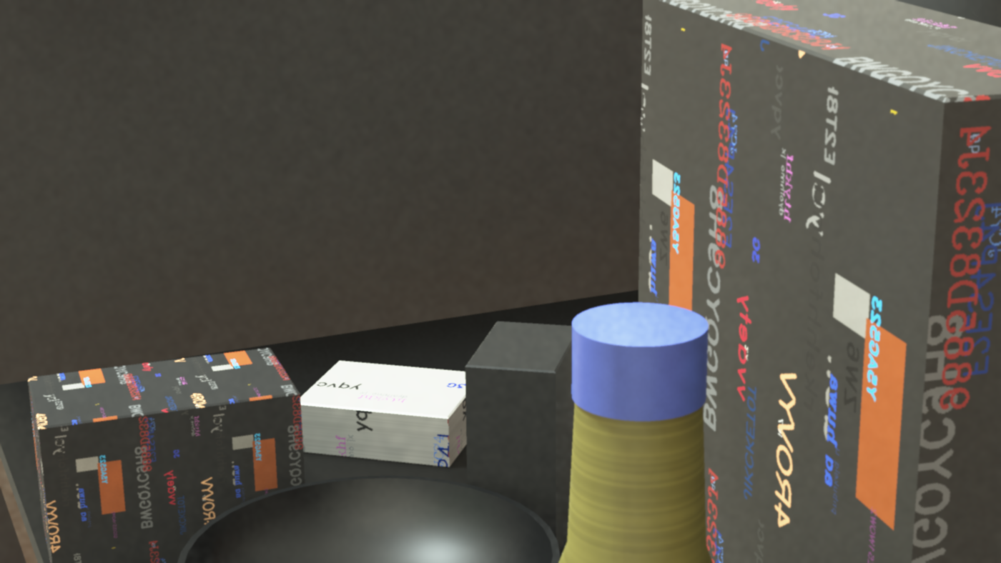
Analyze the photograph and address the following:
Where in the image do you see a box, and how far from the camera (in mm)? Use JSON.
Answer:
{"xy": [523, 418], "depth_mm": 728}

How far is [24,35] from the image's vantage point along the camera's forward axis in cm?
102.5

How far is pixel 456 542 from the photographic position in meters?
0.729

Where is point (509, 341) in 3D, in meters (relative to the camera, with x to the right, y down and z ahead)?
(0.004, 0.028, 0.756)

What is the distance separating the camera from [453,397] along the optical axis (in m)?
0.867

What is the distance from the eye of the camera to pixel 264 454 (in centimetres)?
74.6

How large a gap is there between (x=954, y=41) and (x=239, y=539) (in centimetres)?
42.3

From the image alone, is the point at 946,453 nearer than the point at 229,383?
Yes

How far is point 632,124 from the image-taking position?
121.9 centimetres

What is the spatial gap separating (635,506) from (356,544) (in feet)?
1.308

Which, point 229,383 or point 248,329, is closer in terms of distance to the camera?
point 229,383

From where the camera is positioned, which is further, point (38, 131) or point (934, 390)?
point (38, 131)

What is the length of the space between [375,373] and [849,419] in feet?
1.778

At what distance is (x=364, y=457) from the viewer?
86.1 cm

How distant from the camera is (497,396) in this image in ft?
2.387

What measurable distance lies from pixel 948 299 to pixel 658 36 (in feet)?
0.555

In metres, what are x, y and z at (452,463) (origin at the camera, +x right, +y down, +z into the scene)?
(-0.025, 0.096, 0.856)

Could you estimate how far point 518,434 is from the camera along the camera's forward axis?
731 mm
